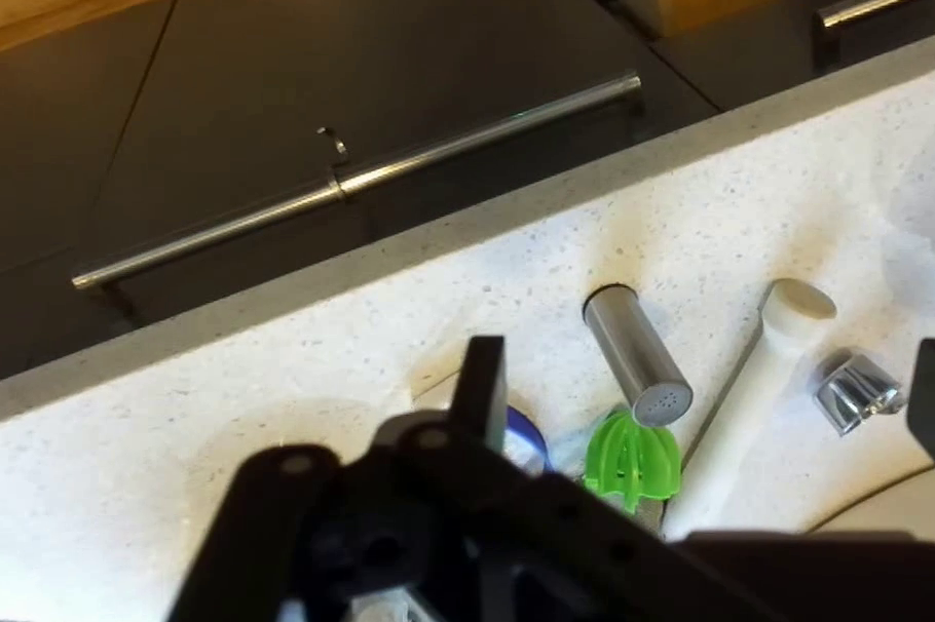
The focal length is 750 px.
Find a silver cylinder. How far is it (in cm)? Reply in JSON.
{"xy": [657, 391], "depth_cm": 36.3}
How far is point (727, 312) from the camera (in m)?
0.462
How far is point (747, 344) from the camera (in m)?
0.486
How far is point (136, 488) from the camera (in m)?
0.406
